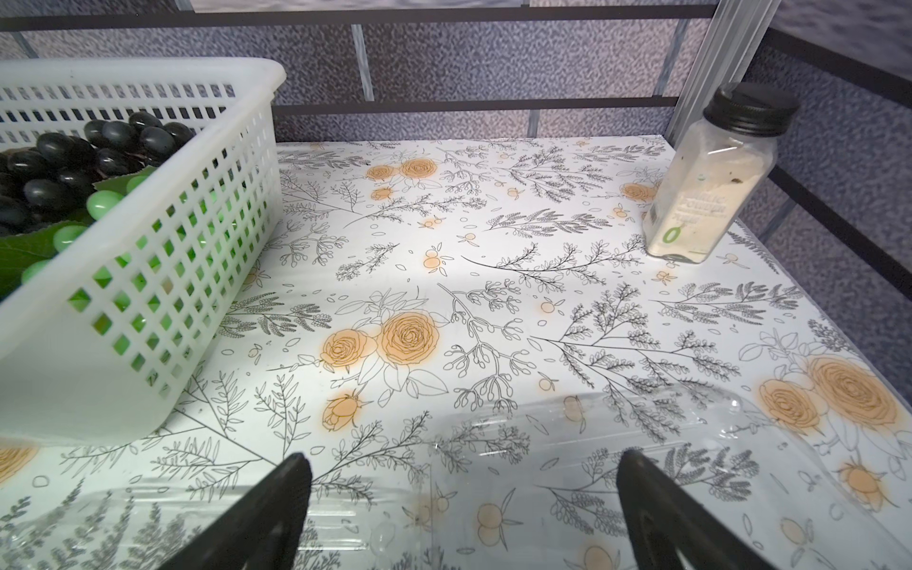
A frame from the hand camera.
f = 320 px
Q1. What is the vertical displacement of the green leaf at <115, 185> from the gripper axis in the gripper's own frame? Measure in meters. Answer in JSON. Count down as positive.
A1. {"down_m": -0.052}

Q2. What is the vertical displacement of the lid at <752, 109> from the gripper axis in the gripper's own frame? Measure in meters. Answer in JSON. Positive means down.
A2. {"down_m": -0.091}

